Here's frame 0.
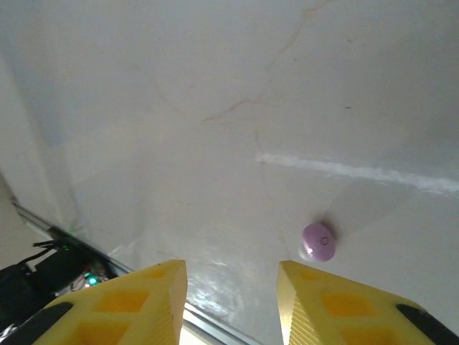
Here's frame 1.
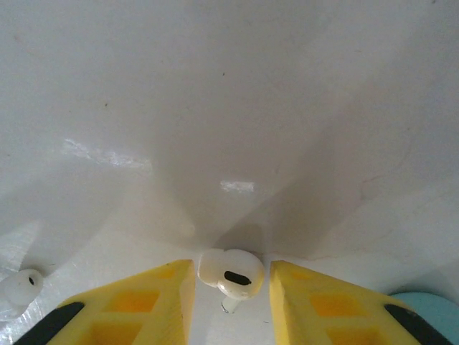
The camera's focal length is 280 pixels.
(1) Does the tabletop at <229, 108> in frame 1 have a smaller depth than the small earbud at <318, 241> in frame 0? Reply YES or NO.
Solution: YES.
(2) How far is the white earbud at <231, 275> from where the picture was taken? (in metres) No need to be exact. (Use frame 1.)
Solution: 0.09 m.
